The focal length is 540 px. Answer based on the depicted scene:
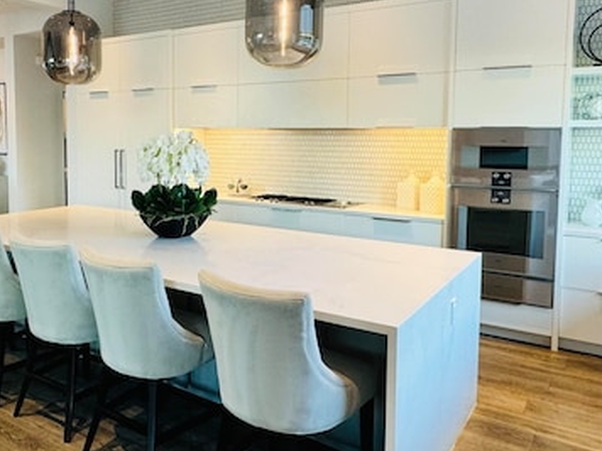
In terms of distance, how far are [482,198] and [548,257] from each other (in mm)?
550

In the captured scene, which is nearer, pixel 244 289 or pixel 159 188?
pixel 244 289

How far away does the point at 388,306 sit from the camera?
1968mm

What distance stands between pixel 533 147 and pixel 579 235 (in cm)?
63

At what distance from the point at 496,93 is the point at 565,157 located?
0.60 m

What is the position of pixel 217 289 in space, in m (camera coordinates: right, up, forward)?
(-0.29, -0.21, 1.79)

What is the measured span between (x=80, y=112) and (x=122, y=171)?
98cm

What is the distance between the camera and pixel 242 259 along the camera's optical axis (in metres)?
2.63

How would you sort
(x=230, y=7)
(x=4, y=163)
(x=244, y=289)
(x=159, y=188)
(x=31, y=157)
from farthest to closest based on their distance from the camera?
1. (x=4, y=163)
2. (x=31, y=157)
3. (x=230, y=7)
4. (x=159, y=188)
5. (x=244, y=289)

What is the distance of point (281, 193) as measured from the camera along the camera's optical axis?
17.4 feet

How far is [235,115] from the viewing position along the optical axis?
492cm

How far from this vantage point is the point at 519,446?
2828 mm

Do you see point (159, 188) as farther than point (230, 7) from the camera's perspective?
No

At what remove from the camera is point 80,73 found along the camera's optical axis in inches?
128

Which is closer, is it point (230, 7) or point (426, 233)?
point (426, 233)

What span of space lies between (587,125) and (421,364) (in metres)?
2.55

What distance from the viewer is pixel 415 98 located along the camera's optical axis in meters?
4.15

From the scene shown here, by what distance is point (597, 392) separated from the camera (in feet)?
11.3

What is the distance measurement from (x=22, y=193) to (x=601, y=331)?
6104 millimetres

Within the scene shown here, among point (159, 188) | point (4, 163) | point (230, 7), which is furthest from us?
point (4, 163)

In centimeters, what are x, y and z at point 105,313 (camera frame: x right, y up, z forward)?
(-81, -36, 217)

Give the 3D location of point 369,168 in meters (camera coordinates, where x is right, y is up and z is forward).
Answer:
(0.58, 0.52, 4.84)

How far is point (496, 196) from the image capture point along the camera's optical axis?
155 inches
